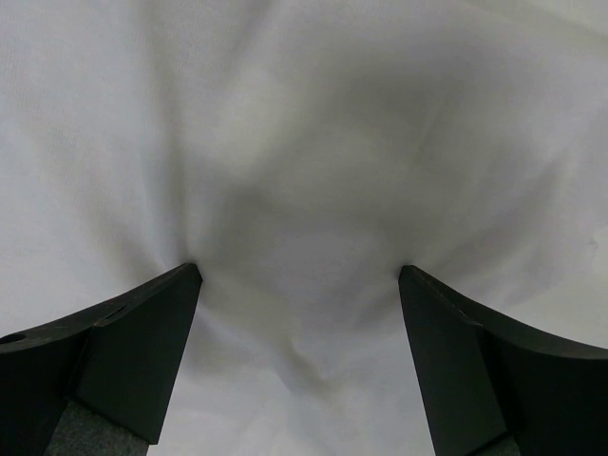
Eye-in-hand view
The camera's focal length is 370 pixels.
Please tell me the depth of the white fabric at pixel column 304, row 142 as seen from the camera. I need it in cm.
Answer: 12.4
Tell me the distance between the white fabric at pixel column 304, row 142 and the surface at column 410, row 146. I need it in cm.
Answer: 3.6
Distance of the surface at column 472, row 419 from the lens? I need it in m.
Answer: 0.083
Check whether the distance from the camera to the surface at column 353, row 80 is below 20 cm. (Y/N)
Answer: Y
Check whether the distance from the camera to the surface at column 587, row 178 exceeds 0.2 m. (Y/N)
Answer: N
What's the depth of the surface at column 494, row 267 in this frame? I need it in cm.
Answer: 15.2
